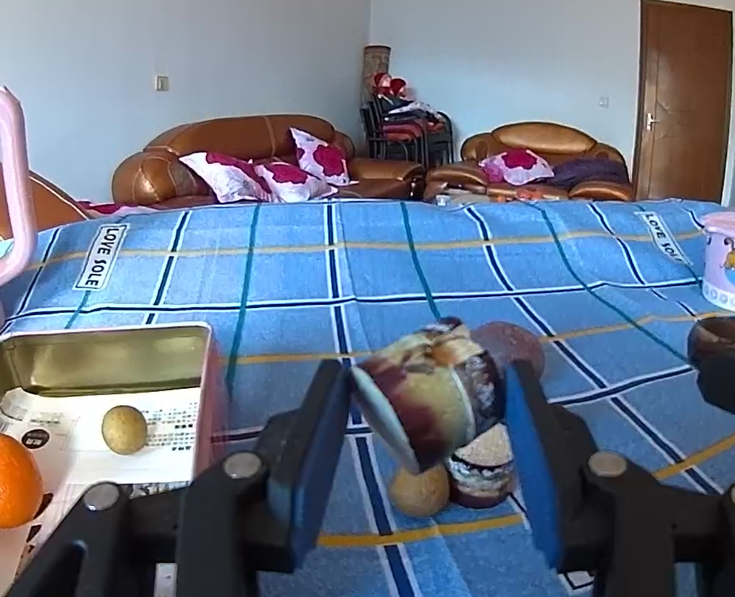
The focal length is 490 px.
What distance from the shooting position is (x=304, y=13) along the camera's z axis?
11.193 feet

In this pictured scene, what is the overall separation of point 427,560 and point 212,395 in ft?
0.402

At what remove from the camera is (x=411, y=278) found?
1.406 feet

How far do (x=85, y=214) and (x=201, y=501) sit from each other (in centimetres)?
122.4

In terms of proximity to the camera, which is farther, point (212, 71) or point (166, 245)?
point (212, 71)

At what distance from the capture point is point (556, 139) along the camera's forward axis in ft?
11.652

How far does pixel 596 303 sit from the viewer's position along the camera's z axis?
394 millimetres

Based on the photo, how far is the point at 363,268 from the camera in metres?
0.437

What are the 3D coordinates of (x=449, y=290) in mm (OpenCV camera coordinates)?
(71, -6, 417)

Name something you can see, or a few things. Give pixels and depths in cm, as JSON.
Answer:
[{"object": "small yellowish fruit", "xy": [124, 428], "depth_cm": 22.1}, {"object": "purple round fruit", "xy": [523, 344], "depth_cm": 26.5}, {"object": "tan fruit", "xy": [420, 492], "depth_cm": 19.0}, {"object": "open tin box", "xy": [43, 344], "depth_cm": 25.7}]

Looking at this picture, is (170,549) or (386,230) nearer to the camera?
(170,549)

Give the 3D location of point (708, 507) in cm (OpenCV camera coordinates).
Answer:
(5.8, 3.9, 6.4)

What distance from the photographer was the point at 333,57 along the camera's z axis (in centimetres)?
388.1

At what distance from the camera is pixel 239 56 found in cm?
296.4

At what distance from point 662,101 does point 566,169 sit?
1341 millimetres

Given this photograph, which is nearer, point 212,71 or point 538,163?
point 212,71

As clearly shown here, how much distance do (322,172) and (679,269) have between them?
109.16 inches

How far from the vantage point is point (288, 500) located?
7.7cm
